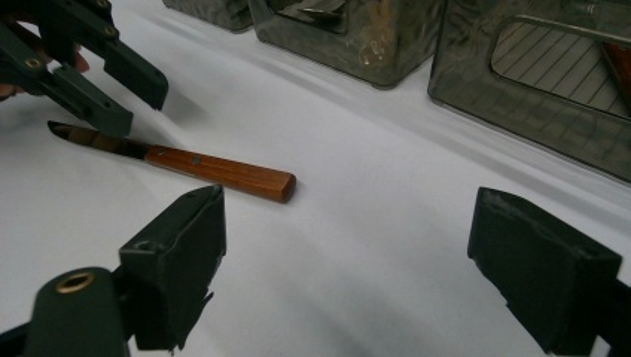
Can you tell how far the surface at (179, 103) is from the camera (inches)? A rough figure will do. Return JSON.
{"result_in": 10}
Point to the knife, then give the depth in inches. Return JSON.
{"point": [225, 170], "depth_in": 7}
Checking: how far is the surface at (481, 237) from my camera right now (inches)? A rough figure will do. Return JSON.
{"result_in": 4}
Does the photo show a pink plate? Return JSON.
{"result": false}
